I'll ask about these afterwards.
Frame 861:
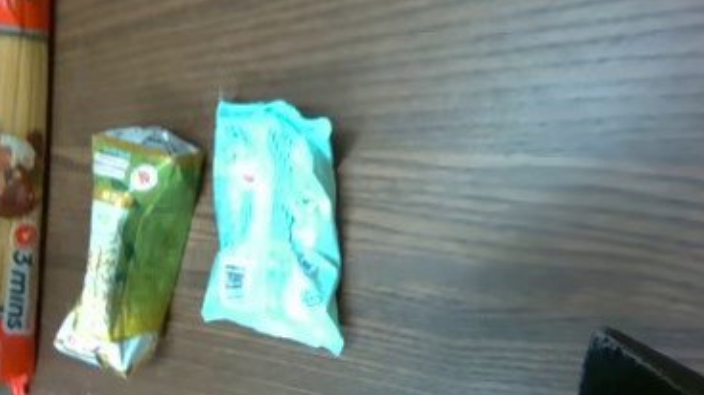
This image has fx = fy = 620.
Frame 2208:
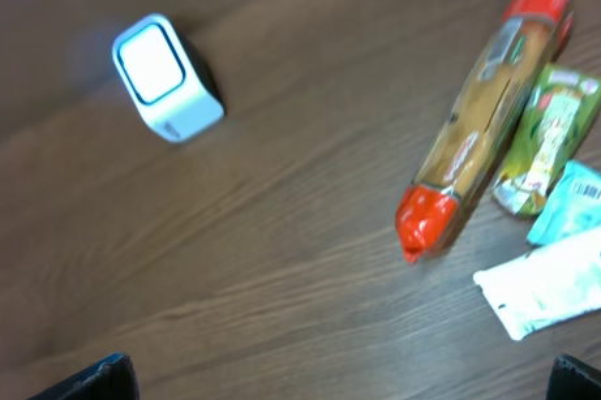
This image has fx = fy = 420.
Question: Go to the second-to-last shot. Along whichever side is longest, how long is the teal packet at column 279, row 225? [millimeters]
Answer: 126

